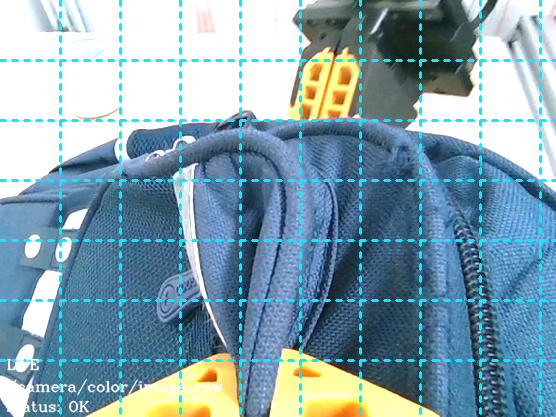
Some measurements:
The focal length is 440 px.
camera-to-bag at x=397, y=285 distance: 102 mm
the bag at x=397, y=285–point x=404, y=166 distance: 31 mm
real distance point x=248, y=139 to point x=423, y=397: 67 mm
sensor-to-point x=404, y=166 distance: 112 mm
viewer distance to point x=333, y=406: 71 mm
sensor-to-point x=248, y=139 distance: 106 mm
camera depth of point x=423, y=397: 86 mm
